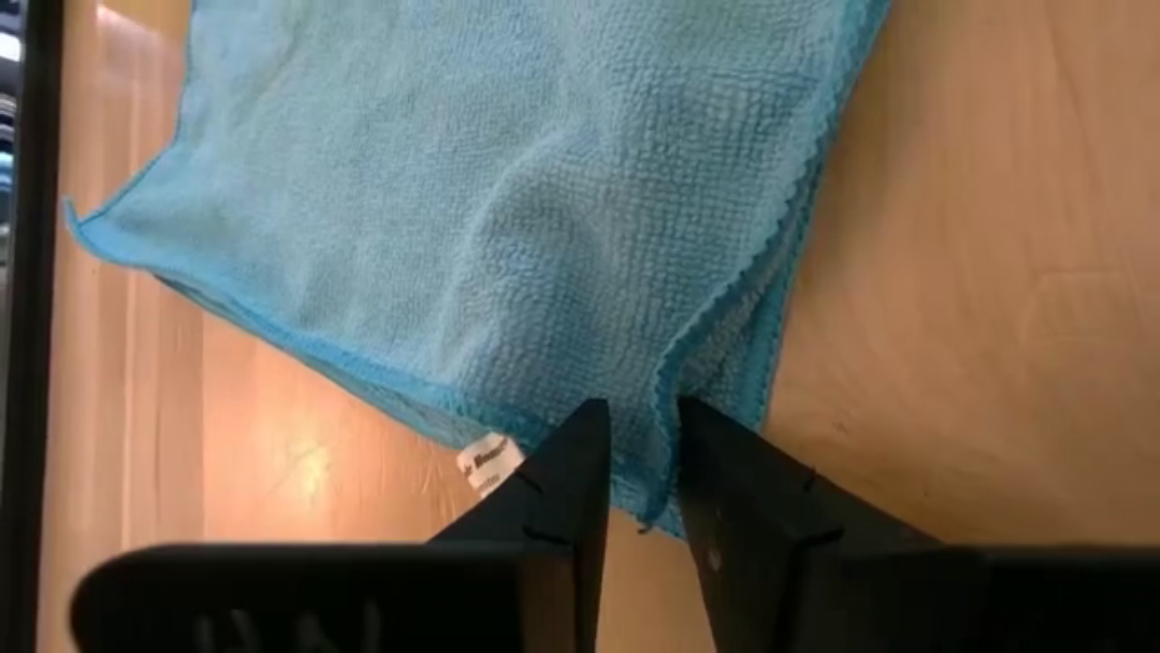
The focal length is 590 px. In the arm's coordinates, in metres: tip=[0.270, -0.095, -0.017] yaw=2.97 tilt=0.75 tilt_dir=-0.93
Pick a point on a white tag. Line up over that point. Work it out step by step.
White tag: at (490, 459)
Spot straight below the gripper: (645, 434)
Error right in the image ~ -0.036 m
Error up in the image ~ -0.006 m
Image right, in the arm's axes = (cos(yaw), sin(yaw)) = (cos(2.97), sin(2.97)) = (-0.985, 0.171)
Image up, in the arm's axes = (-sin(yaw), cos(yaw)) = (-0.171, -0.985)
Move = error right * image right + error up * image up = -0.036 * (-0.985, 0.171) + (-0.006) * (-0.171, -0.985) = (0.036, 0.000) m
New position = tip + move = (0.270, -0.095) + (0.036, 0.000) = (0.306, -0.095) m
Distance to move = sqrt(0.036**2 + 0.000**2) = 0.036 m
Lined up before the move (within 0.02 m)? 0.036 >= 0.02, so no
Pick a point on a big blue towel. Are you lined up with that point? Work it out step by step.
Big blue towel: at (473, 191)
Spot straight below the gripper: (645, 434)
Error right in the image ~ -0.047 m
Error up in the image ~ 0.058 m
Image right, in the arm's axes = (cos(yaw), sin(yaw)) = (cos(2.97), sin(2.97)) = (-0.985, 0.171)
Image up, in the arm's axes = (-sin(yaw), cos(yaw)) = (-0.171, -0.985)
Move = error right * image right + error up * image up = -0.047 * (-0.985, 0.171) + 0.058 * (-0.171, -0.985) = (0.036, -0.065) m
New position = tip + move = (0.270, -0.095) + (0.036, -0.065) = (0.306, -0.160) m
Distance to move = sqrt(0.036**2 + (-0.065)**2) = 0.074 m
Lined up (within 0.02 m)? 0.074 >= 0.02, so no
